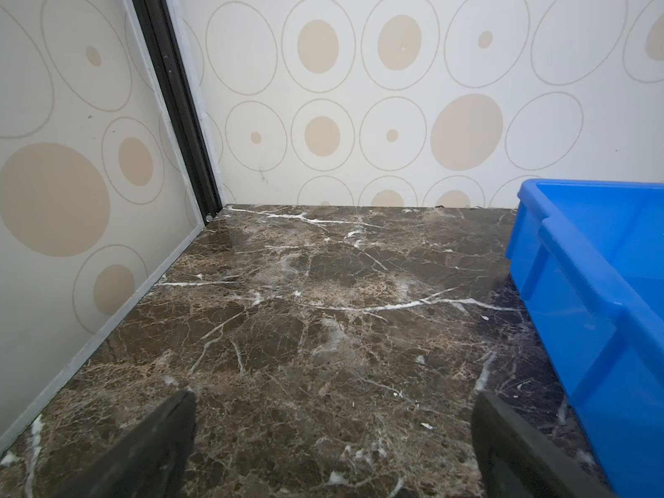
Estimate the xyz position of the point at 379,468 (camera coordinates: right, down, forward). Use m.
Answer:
(0.030, 0.130, 0.176)

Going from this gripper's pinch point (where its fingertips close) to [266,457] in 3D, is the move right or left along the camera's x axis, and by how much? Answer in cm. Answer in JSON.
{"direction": "left", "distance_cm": 4.3}

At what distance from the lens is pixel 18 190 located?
249mm

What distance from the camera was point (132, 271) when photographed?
37.2cm

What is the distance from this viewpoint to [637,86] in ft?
1.237

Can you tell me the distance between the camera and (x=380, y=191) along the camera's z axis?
48.9cm

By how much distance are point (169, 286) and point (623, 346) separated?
383 mm

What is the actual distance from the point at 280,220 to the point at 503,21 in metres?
0.387

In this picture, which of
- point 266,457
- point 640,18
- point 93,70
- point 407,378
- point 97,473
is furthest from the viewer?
point 640,18

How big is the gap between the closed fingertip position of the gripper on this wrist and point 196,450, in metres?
0.152

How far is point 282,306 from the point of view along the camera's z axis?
0.290 meters

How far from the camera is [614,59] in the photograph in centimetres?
36.4

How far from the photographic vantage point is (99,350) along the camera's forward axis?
10.10 inches

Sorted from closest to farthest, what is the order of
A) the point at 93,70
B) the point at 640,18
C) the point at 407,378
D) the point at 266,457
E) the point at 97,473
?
the point at 97,473, the point at 266,457, the point at 407,378, the point at 93,70, the point at 640,18

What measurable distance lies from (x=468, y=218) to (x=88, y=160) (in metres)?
0.487

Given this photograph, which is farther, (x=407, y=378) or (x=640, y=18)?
(x=640, y=18)

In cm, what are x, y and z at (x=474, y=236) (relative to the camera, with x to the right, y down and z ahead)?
(19.3, -1.5, 37.6)

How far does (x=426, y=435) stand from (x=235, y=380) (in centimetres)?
14.9

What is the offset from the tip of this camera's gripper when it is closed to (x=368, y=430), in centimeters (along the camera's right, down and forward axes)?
(2.6, 6.7, 9.9)

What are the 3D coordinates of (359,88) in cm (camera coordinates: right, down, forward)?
(4.1, -22.2, 41.3)

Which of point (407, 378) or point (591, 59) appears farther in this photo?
point (591, 59)

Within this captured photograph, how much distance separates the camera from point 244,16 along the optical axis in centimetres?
38.0

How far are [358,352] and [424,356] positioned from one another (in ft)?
0.182

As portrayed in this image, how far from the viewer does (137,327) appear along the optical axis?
0.276 metres

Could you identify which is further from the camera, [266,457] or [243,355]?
[243,355]

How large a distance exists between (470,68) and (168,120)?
0.446m

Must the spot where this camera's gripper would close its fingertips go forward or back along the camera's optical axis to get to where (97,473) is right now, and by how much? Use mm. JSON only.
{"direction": "back", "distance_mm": 32}
